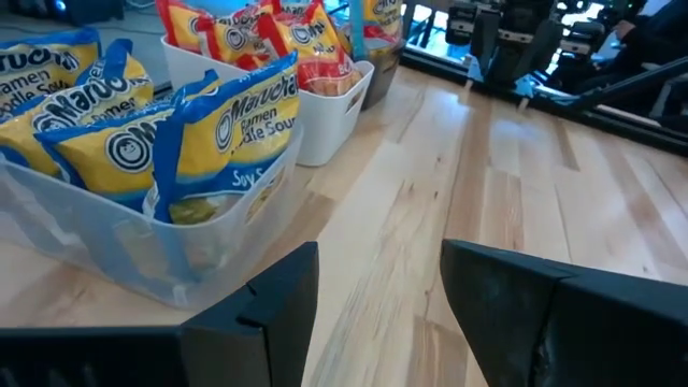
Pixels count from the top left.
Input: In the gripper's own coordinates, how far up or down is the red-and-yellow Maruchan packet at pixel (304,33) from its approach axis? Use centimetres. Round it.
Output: 9cm up.
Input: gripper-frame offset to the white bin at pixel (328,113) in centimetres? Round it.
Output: 3cm left; 2cm up; 24cm forward.
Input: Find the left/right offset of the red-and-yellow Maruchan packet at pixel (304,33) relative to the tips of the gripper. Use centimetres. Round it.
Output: 5cm left.
